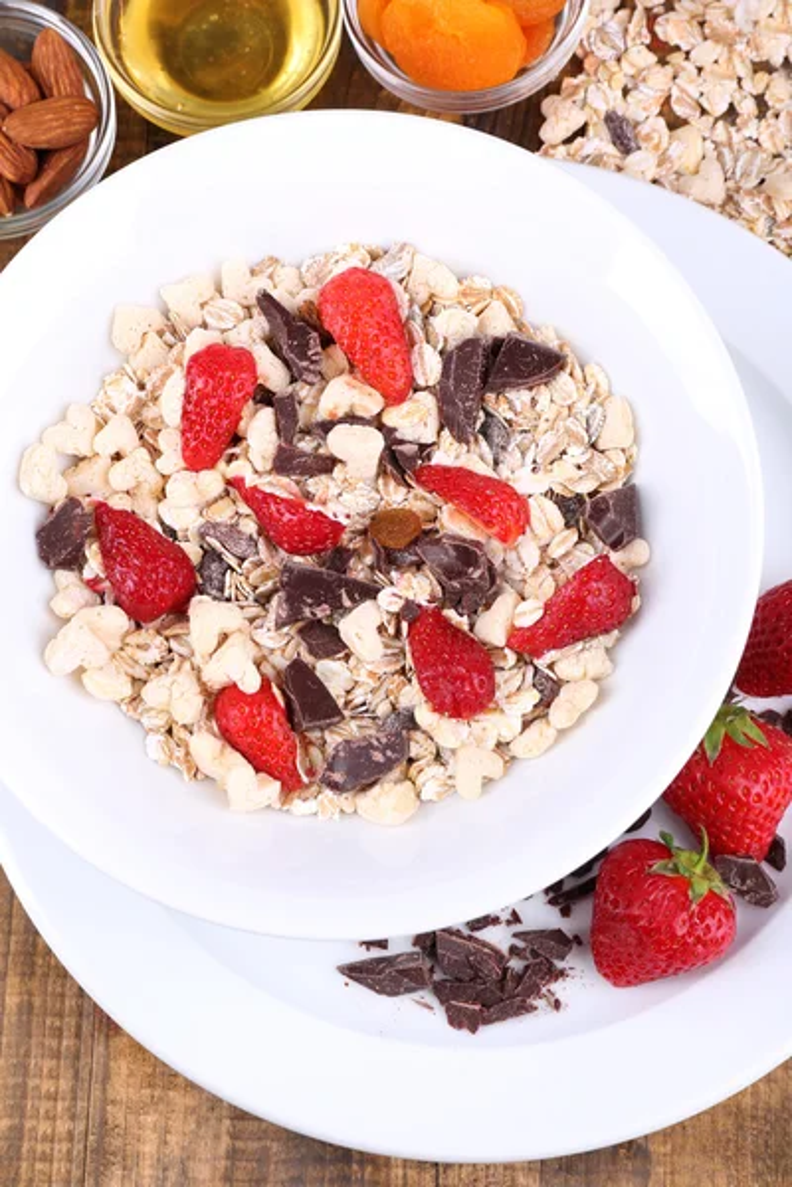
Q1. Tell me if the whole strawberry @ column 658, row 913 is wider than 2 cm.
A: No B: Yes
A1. B

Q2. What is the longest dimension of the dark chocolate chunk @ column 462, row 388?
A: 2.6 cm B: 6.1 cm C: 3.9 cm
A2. A

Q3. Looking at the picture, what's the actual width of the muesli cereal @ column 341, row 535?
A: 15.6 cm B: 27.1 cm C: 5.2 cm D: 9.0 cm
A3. A

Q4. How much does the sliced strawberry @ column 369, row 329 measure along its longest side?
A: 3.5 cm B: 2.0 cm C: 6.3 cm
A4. A

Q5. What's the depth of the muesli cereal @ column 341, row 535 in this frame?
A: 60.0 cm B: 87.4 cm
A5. A

